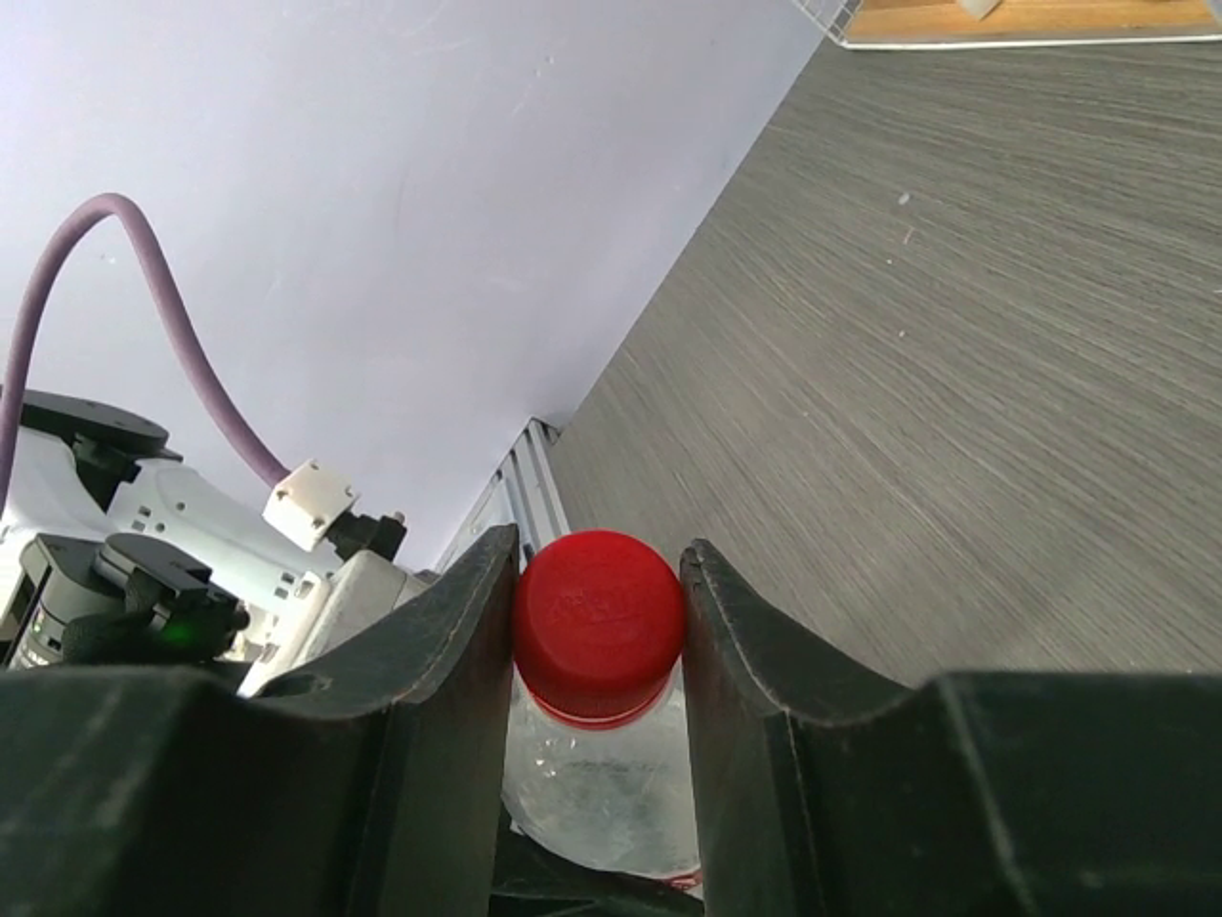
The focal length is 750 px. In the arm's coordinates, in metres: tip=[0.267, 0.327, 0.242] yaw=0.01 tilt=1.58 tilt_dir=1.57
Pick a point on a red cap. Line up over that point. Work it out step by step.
Red cap: pixel (600, 597)
Where the gripper would land: (1123, 774)
Error right in the picture ~ 0.014 m, ignoring height (the point only appears left of the landing spot because of the viewpoint)
Error up in the picture ~ -0.021 m, ignoring height (the point only appears above the landing spot because of the viewpoint)
Picture right, in the arm's axes = (cos(yaw), sin(yaw)) = (cos(0.01), sin(0.01)) = (1.000, 0.010)
Picture up, in the arm's axes = (-sin(yaw), cos(yaw)) = (-0.010, 1.000)
Move = error right * picture right + error up * picture up = 0.014 * (1.000, 0.010) + (-0.021) * (-0.010, 1.000) = (0.014, -0.021) m
Goal = tip + move = (0.267, 0.327) + (0.014, -0.021) = (0.281, 0.306) m
Length of the move = sqrt(0.014**2 + (-0.021)**2) = 0.025 m
Lined up already (within 0.02 m)? 0.025 >= 0.02, so no
